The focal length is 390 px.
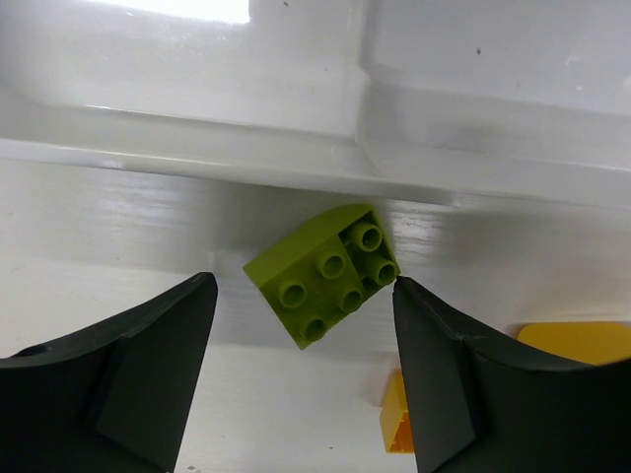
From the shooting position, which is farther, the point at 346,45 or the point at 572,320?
the point at 572,320

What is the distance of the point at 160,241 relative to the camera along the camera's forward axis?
14.7cm

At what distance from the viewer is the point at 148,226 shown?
0.470 ft

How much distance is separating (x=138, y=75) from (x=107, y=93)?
1.2 cm

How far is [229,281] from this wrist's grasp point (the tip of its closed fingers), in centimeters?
3.0

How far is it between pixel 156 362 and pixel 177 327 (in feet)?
0.05

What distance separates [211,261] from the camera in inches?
5.98

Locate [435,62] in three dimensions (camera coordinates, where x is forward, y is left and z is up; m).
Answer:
(0.117, -0.036, 0.054)

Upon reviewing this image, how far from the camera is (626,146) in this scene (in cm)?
13.3

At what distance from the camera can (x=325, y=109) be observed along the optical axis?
12.3 cm

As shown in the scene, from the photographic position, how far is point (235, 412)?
0.20 meters

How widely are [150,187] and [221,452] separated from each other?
0.520 ft

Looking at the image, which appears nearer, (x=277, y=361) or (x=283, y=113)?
(x=283, y=113)

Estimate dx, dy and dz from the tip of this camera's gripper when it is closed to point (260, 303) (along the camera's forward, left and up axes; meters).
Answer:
(0.014, 0.017, -0.010)

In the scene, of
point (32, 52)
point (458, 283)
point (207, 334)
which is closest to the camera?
point (32, 52)

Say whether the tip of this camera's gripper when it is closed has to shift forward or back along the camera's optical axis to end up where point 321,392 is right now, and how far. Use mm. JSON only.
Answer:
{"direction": "forward", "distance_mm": 43}

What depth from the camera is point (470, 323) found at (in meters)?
0.10

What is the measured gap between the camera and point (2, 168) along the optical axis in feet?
0.43

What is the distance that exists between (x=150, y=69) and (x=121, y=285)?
85mm

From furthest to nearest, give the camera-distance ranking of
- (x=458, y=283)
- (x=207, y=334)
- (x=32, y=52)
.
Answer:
(x=458, y=283)
(x=207, y=334)
(x=32, y=52)

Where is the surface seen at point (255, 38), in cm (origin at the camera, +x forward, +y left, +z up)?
(11.3, 1.7, 5.9)

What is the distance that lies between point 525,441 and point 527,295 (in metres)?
0.12

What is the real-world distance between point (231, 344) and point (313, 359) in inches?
1.51

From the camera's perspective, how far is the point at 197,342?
0.13 metres

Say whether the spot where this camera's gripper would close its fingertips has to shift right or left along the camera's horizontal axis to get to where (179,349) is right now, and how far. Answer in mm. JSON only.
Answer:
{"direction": "left", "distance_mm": 34}

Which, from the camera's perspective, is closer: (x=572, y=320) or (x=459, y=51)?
(x=459, y=51)

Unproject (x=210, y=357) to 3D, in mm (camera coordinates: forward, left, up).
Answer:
(178, 48, -54)
